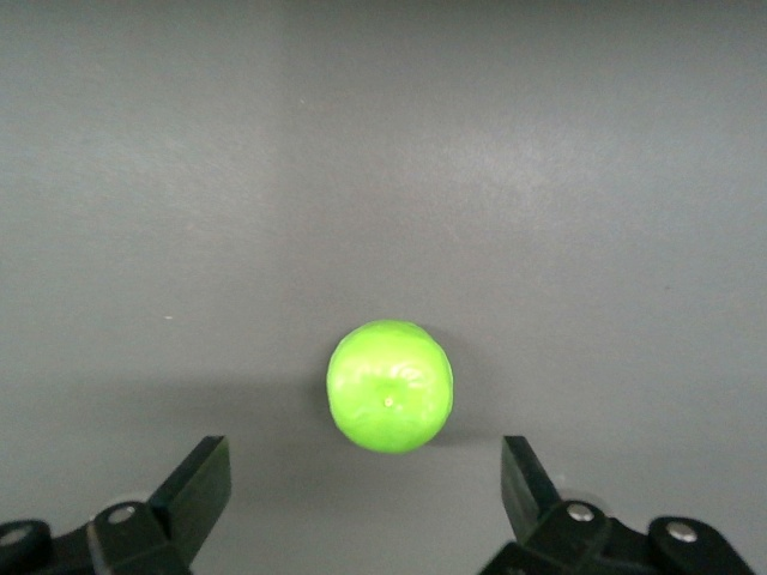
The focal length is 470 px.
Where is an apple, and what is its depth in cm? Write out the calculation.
Position in the image: (391, 386)
Edges: (390, 320), (390, 453)
Size in pixels = 453 − 320 = 133 px
Physical size ≈ 7.5 cm
Distance from the camera = focal length × physical size ÷ size in pixels = 470 × 7.5 ÷ 133 = 26.5 cm
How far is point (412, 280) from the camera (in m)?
0.311
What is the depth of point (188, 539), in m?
0.122
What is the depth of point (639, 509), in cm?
31.2
